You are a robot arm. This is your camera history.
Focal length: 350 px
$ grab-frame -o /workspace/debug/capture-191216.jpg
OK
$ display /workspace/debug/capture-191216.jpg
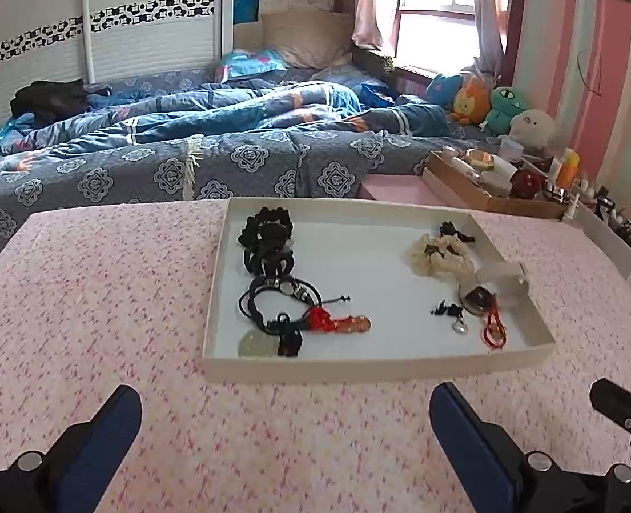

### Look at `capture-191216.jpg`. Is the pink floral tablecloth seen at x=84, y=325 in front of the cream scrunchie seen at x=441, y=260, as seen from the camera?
Yes

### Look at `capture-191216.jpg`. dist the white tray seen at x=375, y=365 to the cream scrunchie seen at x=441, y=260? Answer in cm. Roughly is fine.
17 cm

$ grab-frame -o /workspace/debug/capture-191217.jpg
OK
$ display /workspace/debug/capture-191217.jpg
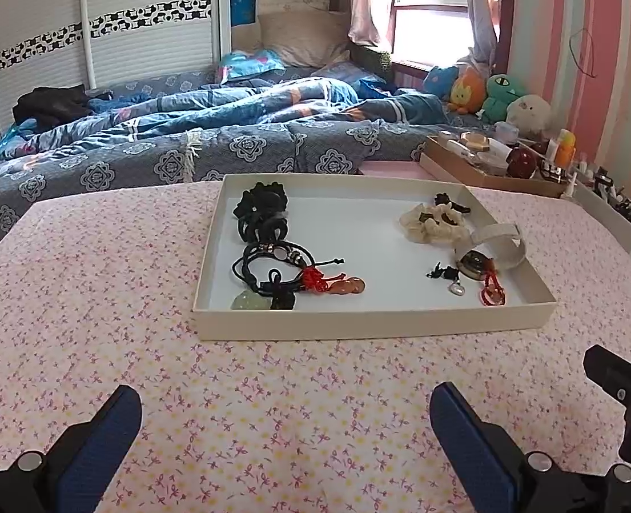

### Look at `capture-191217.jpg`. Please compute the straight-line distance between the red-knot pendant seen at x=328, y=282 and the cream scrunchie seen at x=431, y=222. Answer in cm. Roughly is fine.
15 cm

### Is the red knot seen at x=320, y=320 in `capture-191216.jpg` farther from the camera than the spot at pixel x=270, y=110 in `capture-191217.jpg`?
No

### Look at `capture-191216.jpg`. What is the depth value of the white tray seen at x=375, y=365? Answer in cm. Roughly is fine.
25 cm

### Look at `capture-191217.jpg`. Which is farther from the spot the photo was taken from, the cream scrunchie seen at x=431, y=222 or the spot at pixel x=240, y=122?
The spot at pixel x=240, y=122

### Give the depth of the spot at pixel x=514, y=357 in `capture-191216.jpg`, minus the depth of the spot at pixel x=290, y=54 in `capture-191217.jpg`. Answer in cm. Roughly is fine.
-185 cm

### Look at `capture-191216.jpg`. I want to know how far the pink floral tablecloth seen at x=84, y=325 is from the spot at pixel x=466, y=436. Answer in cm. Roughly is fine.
32 cm

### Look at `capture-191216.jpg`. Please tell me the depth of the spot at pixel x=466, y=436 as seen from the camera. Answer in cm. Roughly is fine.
8 cm

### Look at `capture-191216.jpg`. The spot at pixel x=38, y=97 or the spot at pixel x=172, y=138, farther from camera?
The spot at pixel x=38, y=97

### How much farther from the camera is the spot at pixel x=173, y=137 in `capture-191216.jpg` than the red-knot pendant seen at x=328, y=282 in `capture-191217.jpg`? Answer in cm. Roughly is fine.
88 cm

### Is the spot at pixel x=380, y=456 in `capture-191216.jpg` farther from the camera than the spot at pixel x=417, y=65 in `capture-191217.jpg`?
No

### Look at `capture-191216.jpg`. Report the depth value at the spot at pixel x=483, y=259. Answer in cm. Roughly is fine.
42 cm

